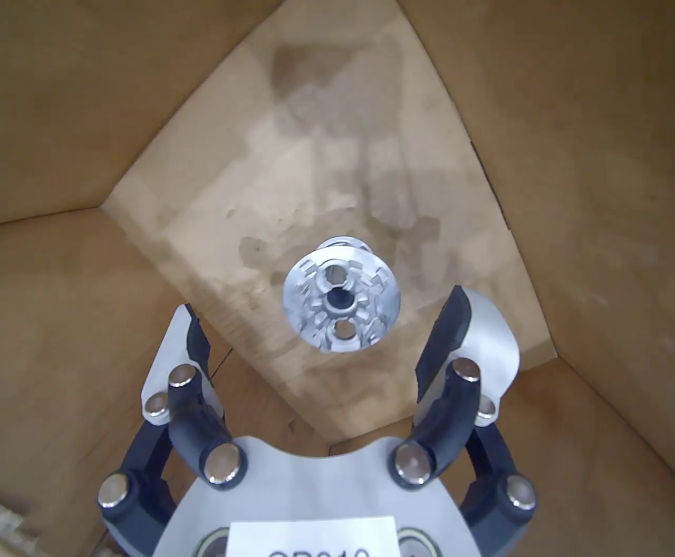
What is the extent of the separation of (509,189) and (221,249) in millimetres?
180

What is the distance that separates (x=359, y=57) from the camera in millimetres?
129

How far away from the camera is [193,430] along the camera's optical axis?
6.6 centimetres

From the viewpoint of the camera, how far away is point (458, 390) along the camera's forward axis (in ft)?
0.227

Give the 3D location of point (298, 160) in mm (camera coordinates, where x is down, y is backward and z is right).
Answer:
(-69, -152, -19)

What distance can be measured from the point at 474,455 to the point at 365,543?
0.152 feet

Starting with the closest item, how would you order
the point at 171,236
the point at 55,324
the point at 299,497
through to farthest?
the point at 299,497
the point at 55,324
the point at 171,236

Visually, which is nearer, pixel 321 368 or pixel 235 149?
pixel 235 149

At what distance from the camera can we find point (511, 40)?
7.0 centimetres

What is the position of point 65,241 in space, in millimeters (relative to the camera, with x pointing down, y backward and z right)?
(-21, -146, -160)

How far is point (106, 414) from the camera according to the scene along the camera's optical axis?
0.394 feet

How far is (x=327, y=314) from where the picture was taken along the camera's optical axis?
5.23 inches

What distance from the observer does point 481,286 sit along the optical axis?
0.172 metres

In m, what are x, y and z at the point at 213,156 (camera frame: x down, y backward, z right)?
(-0.074, -0.156, -0.072)

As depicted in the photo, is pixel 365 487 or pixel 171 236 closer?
pixel 365 487

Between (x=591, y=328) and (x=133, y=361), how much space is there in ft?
0.827

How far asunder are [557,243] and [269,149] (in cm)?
16.0

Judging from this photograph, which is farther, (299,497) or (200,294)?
(200,294)

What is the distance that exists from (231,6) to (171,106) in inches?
2.47

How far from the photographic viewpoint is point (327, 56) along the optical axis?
130mm

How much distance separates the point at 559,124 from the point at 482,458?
0.344 feet

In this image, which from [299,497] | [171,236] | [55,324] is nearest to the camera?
[299,497]

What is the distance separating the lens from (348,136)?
0.144 m
